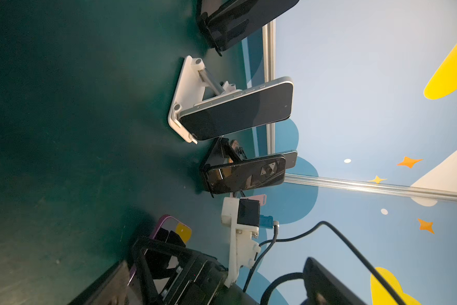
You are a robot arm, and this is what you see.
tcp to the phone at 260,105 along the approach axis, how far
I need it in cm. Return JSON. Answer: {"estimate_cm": 16.6}
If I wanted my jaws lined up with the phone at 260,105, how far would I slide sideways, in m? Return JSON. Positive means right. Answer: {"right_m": 0.059}
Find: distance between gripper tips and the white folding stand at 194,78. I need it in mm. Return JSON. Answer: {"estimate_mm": 248}
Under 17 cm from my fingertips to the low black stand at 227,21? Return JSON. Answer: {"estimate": false}
